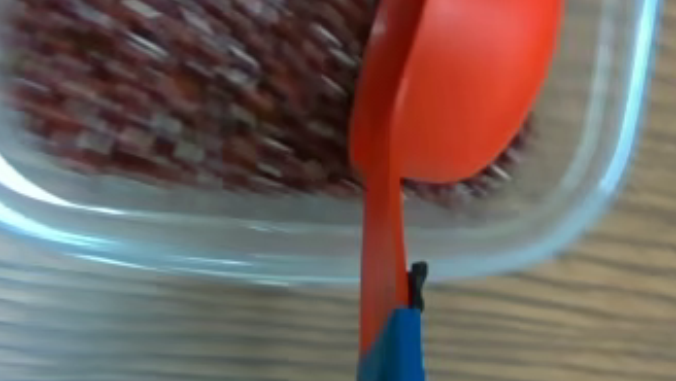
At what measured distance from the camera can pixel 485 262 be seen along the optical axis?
232mm

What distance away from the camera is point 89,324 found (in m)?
0.208

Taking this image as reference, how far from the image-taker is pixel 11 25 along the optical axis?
197 mm

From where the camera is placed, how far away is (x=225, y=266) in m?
0.214

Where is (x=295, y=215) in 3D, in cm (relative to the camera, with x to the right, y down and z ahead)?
(-1.3, 0.8, 21.7)

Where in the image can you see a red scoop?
[466, 29]

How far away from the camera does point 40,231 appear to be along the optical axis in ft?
0.666

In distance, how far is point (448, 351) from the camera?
0.763ft

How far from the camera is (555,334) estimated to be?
9.47 inches

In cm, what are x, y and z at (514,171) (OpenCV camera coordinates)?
(6.2, -0.6, 23.1)

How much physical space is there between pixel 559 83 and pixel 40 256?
0.575ft

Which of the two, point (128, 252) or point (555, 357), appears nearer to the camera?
point (128, 252)

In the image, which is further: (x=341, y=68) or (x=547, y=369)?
(x=547, y=369)

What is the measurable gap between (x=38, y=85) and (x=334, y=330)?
0.114m

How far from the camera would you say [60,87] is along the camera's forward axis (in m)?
0.194

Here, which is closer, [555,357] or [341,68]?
[341,68]

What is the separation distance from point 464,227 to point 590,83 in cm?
6.9

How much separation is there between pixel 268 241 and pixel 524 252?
9.1 centimetres
